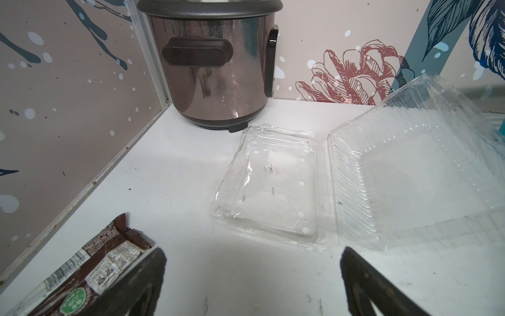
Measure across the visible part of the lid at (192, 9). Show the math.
Actual span ~ 18.1 cm
Opposite edges: (138, 9), (280, 9)
Span in the image = 280 - 138 = 142 px
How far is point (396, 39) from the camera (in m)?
0.362
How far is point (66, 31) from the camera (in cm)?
25.7
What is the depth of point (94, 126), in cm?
30.6
